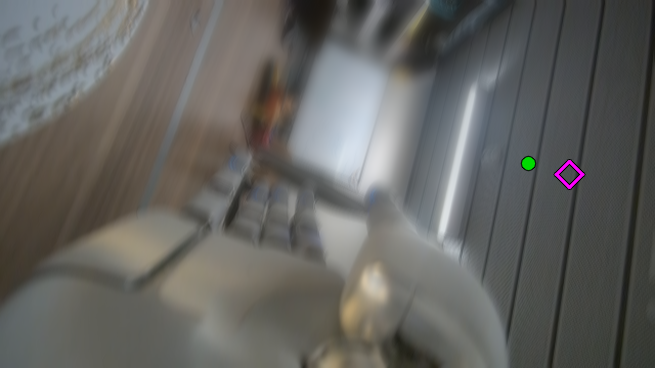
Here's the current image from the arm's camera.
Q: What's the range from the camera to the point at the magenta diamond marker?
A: ~1.21 m
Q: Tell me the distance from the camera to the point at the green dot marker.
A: ~1.43 m
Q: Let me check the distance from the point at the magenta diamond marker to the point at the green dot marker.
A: ~0.23 m
